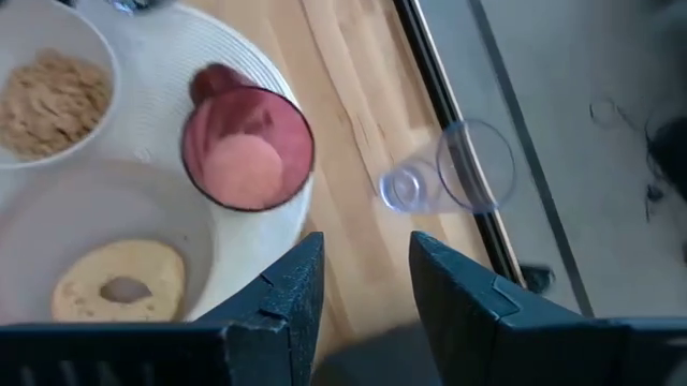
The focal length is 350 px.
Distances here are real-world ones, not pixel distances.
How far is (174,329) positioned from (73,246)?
0.382 meters

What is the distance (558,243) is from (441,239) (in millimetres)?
1460

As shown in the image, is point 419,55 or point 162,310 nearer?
point 162,310

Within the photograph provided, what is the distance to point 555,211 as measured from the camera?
164.4 cm

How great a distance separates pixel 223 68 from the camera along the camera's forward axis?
35.1 centimetres

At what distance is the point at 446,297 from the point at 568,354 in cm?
3.5

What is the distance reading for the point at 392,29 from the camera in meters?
0.491

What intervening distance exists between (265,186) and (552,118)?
1.838 metres

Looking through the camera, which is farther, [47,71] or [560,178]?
[560,178]

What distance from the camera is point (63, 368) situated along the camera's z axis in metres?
0.035

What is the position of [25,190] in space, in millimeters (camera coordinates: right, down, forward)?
(-300, -4, 323)

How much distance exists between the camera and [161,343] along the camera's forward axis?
0.112 feet

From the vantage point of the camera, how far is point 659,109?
6.585ft

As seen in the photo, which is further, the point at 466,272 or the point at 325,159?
the point at 325,159

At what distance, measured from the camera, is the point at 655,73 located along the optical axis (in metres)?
2.054

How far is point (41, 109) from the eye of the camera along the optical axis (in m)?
0.308

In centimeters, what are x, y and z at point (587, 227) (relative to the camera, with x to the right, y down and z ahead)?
(119.3, 16.3, 169.3)
